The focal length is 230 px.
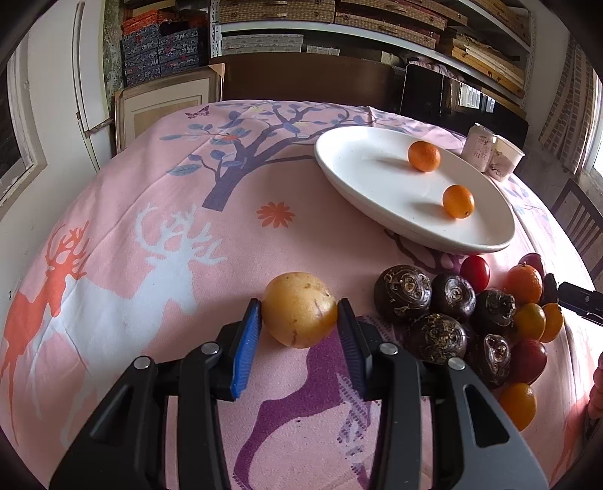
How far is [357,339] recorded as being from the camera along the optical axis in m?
0.09

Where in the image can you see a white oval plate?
[361, 184]

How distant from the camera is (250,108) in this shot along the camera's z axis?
1.367 ft

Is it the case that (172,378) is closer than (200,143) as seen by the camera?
Yes

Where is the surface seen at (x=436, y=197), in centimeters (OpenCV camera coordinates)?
(16.7, -6.1, 24.0)

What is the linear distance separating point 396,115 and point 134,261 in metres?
0.63

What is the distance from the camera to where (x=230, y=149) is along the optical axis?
28.8cm

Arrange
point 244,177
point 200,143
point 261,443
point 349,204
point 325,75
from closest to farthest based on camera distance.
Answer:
point 261,443
point 349,204
point 244,177
point 200,143
point 325,75

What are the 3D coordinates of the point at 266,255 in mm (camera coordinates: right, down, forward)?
(-24, 5, 170)

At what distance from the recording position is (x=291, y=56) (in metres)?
0.80

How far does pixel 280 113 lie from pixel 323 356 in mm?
440

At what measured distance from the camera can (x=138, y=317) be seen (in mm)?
123

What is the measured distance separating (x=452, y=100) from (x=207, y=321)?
2.91m

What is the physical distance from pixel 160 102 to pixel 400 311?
1284 mm

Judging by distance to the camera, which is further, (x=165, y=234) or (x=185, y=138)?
(x=185, y=138)

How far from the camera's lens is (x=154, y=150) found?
0.908 ft

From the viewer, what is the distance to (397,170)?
27.1 centimetres

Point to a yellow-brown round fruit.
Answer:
(299, 309)

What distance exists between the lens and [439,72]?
0.78m
